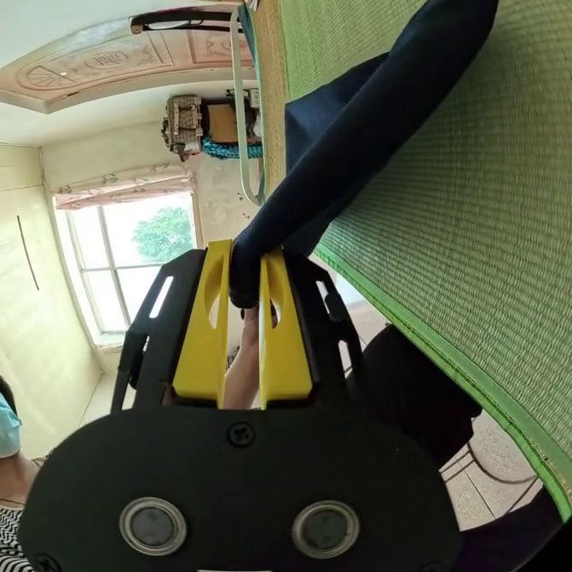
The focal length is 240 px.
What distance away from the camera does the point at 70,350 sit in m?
3.359

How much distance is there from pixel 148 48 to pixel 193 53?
405 millimetres

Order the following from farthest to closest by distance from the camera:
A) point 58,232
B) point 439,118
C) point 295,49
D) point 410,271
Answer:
point 58,232, point 295,49, point 410,271, point 439,118

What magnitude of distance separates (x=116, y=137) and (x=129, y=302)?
10.079 feet

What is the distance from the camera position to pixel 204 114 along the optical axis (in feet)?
7.336

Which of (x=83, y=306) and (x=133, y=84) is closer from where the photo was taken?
(x=133, y=84)

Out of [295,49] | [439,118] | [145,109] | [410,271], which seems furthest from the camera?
[145,109]

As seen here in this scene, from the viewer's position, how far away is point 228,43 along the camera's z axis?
122.4 centimetres

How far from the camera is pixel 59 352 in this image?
119.08 inches

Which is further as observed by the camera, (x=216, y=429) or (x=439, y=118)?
(x=439, y=118)

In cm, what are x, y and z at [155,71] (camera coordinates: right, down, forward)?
(-115.0, -197.9, 144.2)

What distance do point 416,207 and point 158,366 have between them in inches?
13.39

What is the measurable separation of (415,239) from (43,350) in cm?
480.0

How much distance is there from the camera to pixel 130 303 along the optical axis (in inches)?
163.65

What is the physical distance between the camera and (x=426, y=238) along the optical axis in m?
0.288

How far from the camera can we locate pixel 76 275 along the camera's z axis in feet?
11.549

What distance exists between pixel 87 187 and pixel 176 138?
2.047 m

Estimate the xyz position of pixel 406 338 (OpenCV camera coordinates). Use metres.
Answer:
(0.192, 0.087, 0.365)

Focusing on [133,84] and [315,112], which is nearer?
[315,112]

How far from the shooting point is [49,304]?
9.452 feet

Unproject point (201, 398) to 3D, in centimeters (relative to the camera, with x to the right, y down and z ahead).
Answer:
(-2.3, 3.2, 6.2)

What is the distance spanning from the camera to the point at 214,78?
1.741 m

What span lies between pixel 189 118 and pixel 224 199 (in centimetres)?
156.2
